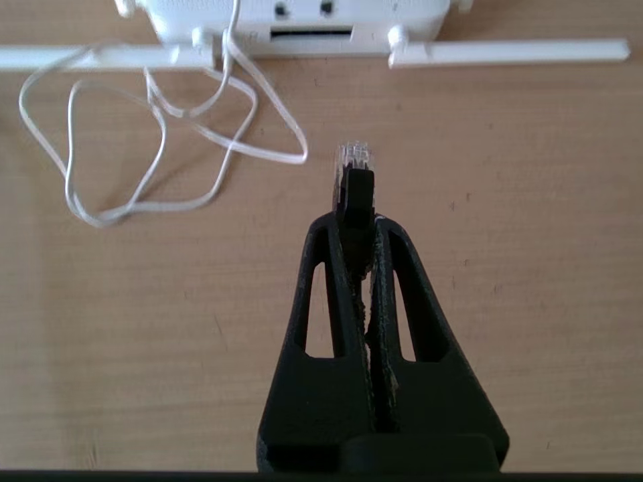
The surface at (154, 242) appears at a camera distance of 26.1 cm.
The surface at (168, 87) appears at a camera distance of 29.7 cm.
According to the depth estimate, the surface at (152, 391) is 23.3 cm from the camera.
